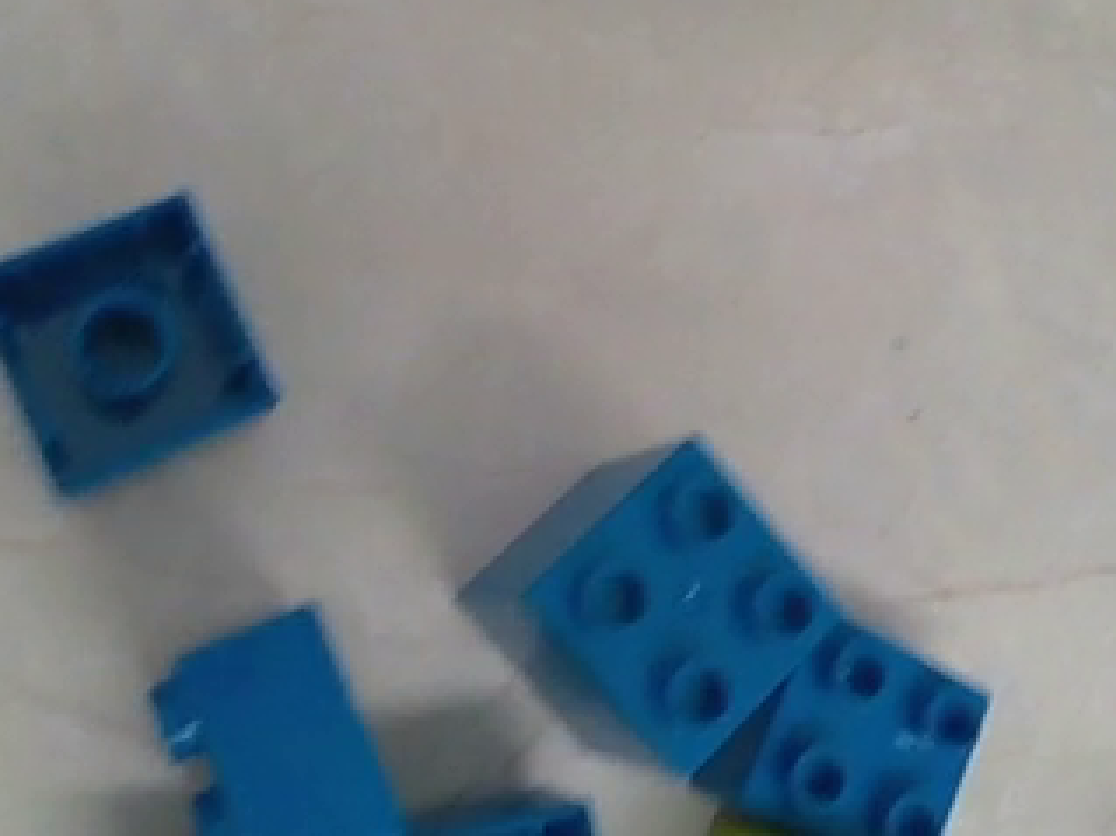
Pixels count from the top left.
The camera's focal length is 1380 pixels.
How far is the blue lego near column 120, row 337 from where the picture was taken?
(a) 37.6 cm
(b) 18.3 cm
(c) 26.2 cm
b
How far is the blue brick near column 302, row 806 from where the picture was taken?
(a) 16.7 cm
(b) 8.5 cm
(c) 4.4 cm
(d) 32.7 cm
a
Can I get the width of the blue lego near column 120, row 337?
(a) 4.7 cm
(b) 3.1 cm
b
